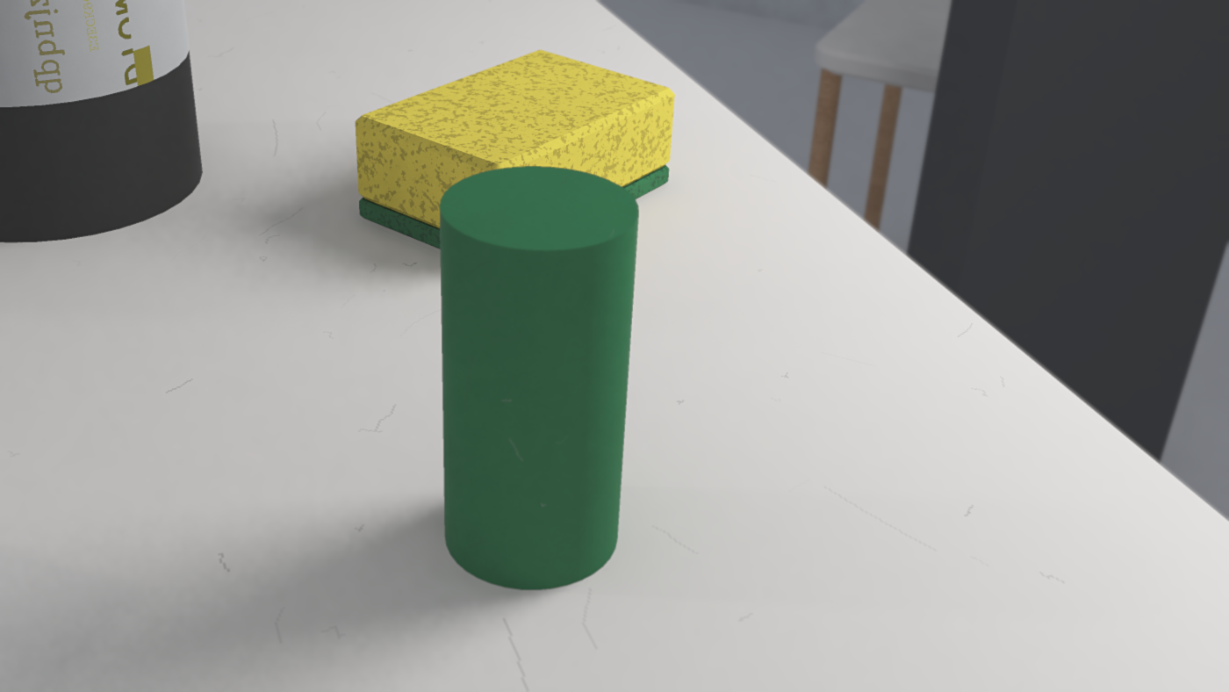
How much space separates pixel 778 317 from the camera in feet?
1.213

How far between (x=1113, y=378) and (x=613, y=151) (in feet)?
4.358

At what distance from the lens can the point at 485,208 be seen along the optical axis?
24.5 cm

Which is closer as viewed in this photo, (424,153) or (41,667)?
(41,667)

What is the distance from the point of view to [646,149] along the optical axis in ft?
1.390

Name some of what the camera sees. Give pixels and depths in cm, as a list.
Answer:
- cylinder [535,371]: 24.4 cm

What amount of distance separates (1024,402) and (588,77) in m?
0.173

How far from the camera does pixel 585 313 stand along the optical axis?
241 millimetres

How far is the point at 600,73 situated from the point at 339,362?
0.479 feet

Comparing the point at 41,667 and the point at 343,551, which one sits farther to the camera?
the point at 343,551

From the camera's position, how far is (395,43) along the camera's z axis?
547 mm

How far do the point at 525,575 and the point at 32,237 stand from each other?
201 millimetres

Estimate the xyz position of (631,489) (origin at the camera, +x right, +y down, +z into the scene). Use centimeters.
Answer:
(0.4, 3.1, 30.0)

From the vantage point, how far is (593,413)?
253 mm

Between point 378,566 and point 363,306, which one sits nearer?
point 378,566

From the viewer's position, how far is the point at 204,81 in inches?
19.70

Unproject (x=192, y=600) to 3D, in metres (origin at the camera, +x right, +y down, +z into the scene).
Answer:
(-0.080, 0.048, 0.262)

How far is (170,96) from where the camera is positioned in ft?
1.301
